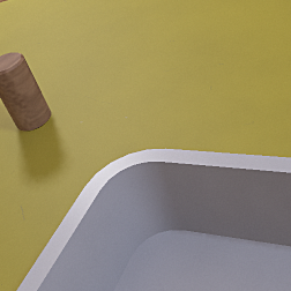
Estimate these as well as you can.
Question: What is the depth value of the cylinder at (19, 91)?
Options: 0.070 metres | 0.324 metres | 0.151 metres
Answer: 0.324 metres

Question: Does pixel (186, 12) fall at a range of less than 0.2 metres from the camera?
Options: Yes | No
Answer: No

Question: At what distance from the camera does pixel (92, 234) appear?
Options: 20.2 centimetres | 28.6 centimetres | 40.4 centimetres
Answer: 20.2 centimetres

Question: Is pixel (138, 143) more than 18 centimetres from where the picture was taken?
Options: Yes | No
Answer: Yes

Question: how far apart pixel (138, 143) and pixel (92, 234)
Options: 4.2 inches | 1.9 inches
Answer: 4.2 inches

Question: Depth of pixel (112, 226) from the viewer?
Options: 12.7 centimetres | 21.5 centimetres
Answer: 21.5 centimetres

